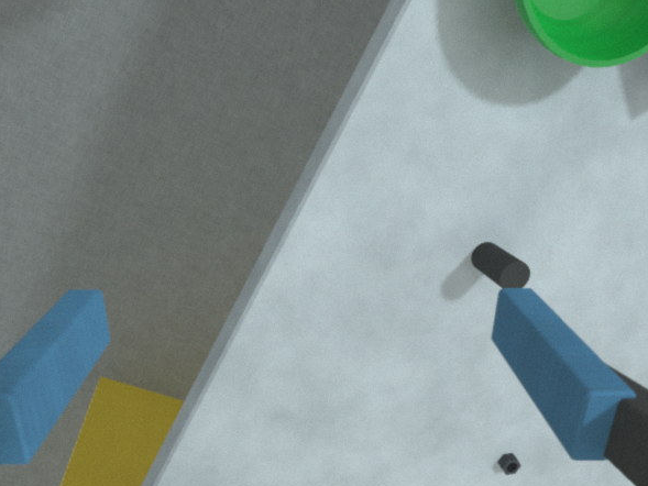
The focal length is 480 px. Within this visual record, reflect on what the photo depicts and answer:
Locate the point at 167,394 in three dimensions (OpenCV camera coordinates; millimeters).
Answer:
(-430, 415, 1304)

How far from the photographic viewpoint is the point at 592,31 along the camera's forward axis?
24.4 centimetres

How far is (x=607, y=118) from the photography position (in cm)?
27.5

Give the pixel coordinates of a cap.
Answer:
(500, 266)

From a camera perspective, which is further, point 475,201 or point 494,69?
point 475,201

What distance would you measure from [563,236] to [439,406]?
0.441ft

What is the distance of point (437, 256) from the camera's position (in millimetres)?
282

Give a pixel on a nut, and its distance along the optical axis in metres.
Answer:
(508, 463), 0.345 metres

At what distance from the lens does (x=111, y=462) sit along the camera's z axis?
1025mm

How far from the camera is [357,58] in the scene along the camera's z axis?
1.107 m

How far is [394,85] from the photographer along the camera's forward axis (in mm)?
242

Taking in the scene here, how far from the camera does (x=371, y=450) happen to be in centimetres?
32.3

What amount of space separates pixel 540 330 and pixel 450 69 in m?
0.183

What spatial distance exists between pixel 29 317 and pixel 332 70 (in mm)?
946

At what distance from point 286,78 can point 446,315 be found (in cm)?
91.1

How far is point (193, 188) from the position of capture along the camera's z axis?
1127 mm

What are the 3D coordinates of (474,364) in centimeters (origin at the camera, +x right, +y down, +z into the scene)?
(9.8, 7.9, 31.6)
